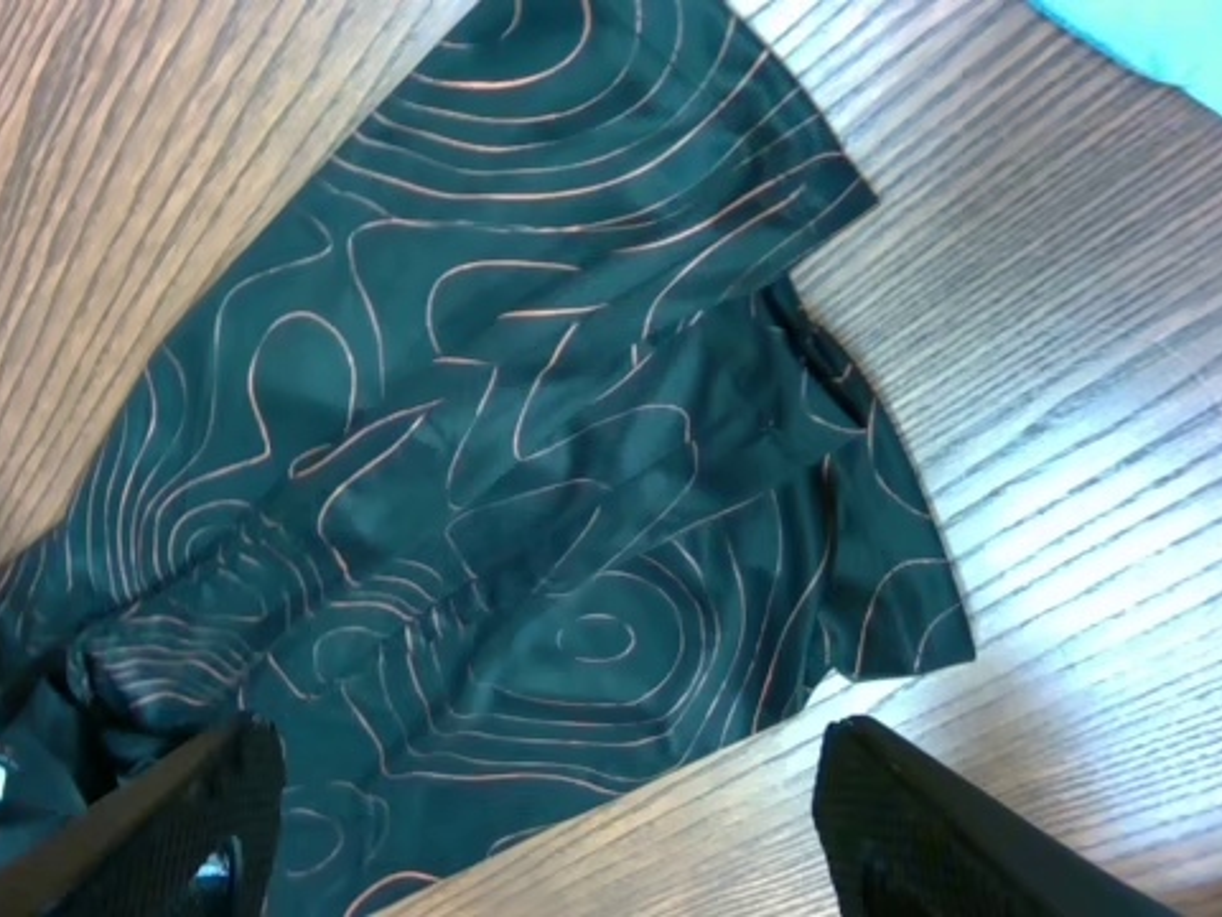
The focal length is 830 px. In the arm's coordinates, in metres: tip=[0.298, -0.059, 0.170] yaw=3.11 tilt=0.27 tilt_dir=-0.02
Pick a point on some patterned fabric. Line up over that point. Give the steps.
Patterned fabric: pixel (500, 523)
Spot straight below the gripper: (701, 350)
Error right in the picture ≈ -0.066 m
Error up in the picture ≈ -0.071 m
Picture right, in the arm's axes = (cos(yaw), sin(yaw)) = (cos(3.11), sin(3.11)) = (-1.000, 0.032)
Picture up, in the arm's axes = (-sin(yaw), cos(yaw)) = (-0.032, -1.000)
Move = error right × picture right + error up × picture up = -0.066 × (-1.000, 0.032) + (-0.071) × (-0.032, -1.000) = (0.068, 0.069) m
Goal = tip + move = (0.298, -0.059) + (0.068, 0.069) = (0.366, 0.010) m
Distance to move = √(0.068² + 0.069²) = 0.097 m
Already lined up (within 0.02 m)? 0.097 ≥ 0.02, so no
